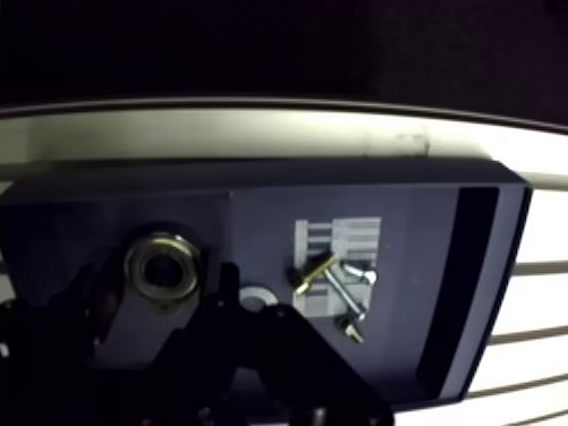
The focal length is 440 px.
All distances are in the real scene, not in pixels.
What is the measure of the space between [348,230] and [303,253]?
0.83 inches

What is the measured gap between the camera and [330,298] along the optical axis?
193 millimetres

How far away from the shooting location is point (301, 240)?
0.18 meters

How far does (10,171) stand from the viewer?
0.16 metres

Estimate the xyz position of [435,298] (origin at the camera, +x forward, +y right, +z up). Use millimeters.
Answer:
(200, 75, -41)

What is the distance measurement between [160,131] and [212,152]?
0.02 m

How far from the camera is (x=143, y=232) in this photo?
0.550 ft

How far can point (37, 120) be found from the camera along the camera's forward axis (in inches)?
5.98

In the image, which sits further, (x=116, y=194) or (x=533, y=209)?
(x=533, y=209)

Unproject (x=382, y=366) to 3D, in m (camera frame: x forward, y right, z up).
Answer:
(0.216, 0.053, -0.081)

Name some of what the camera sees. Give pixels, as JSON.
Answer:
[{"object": "small washer", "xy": [255, 301]}]

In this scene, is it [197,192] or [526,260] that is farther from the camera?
[526,260]

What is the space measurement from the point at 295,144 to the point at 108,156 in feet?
0.24

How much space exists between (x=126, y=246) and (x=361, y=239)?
0.319 ft

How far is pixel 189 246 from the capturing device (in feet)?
0.56

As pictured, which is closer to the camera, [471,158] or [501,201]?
[501,201]

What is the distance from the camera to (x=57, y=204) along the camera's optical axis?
16.2 centimetres

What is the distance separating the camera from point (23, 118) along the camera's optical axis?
151 millimetres
